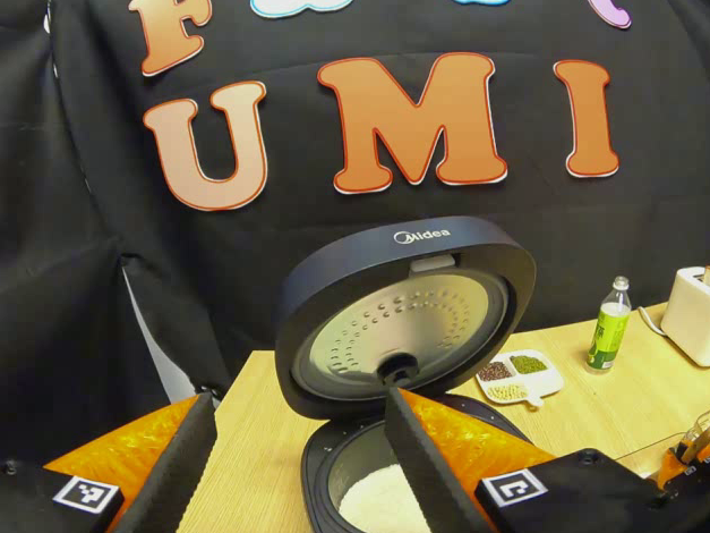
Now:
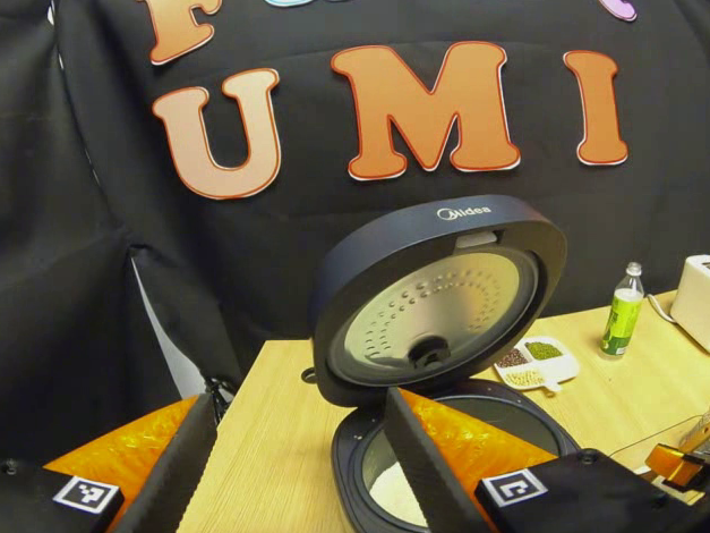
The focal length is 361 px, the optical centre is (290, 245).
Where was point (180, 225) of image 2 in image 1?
[169, 235]
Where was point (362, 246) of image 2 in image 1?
[323, 267]
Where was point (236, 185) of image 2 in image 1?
[223, 197]
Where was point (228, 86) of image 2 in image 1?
[216, 99]
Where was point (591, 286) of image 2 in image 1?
[579, 299]
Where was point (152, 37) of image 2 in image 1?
[143, 48]
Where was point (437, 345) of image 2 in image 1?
[405, 362]
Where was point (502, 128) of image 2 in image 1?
[489, 141]
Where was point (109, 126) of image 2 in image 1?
[101, 136]
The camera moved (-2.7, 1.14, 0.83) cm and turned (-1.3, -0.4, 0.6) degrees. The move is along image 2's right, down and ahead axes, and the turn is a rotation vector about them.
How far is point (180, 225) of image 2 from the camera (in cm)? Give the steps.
Same point in image 1: (169, 235)
Lens distortion: small
Without the rotation = (169, 235) rotated by (1.3, 0.4, -0.6) degrees = (172, 228)
Shift in x = 172 - 180 = -8 px, too small to triangulate
Estimated depth ≈ 96.4 cm
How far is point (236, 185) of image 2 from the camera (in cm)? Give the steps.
Same point in image 1: (223, 197)
Lens distortion: too large to triangulate
Estimated depth ≈ 84.0 cm
